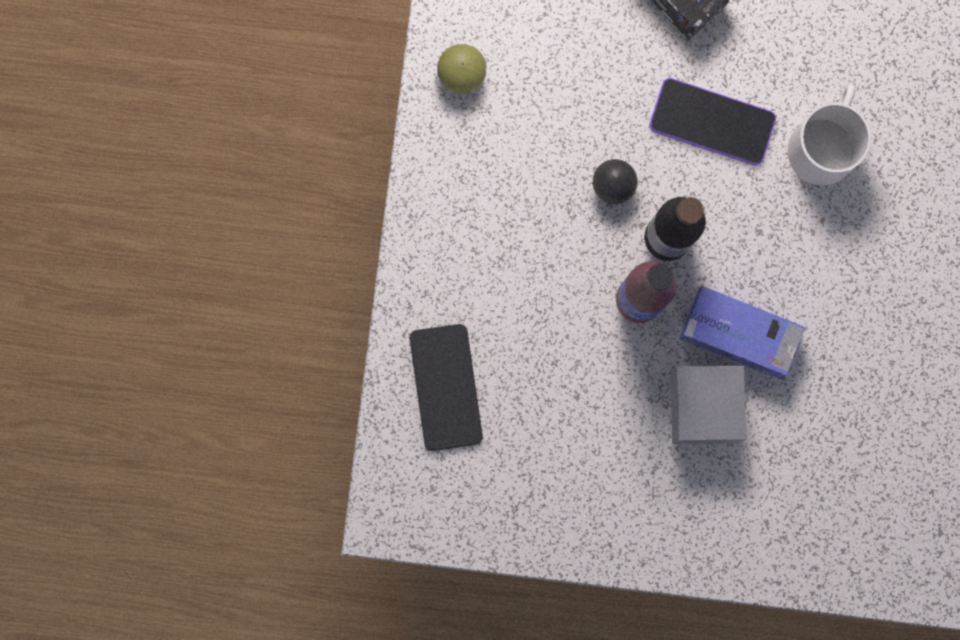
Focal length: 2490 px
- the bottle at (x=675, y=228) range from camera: 10ft.
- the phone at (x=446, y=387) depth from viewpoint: 10ft.
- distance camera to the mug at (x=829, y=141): 10ft.
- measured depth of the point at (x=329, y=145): 12ft.
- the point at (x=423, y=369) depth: 10ft.
